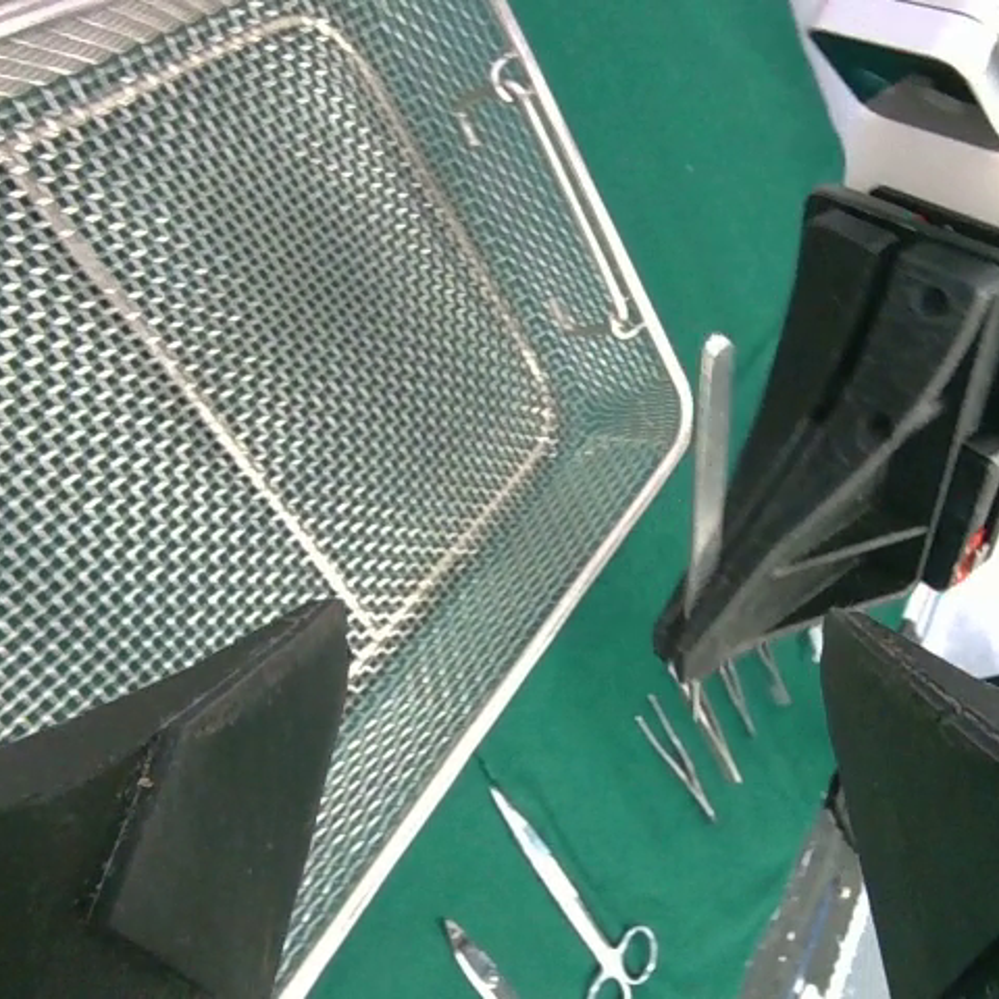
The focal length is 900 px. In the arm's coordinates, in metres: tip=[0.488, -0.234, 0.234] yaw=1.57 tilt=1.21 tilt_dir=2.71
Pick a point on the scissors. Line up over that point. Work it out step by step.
Scissors: at (610, 958)
Going straight down, the gripper lands at: (103, 623)
Error right in the picture ≈ 0.265 m
Error up in the picture ≈ -0.170 m
Picture right, in the arm's axes = (cos(yaw), sin(yaw)) = (cos(1.57), sin(1.57)) = (0.001, 1.000)
Picture up, in the arm's axes = (-sin(yaw), cos(yaw)) = (-1.000, 0.001)
Move = error right × picture right + error up × picture up = 0.265 × (0.001, 1.000) + (-0.170) × (-1.000, 0.001) = (0.170, 0.265) m
New position = tip + move = (0.488, -0.234) + (0.170, 0.265) = (0.658, 0.031) m
Distance to move = √(0.170² + 0.265²) = 0.315 m
Lined up before the move (within 0.02 m)? 0.315 ≥ 0.02, so no
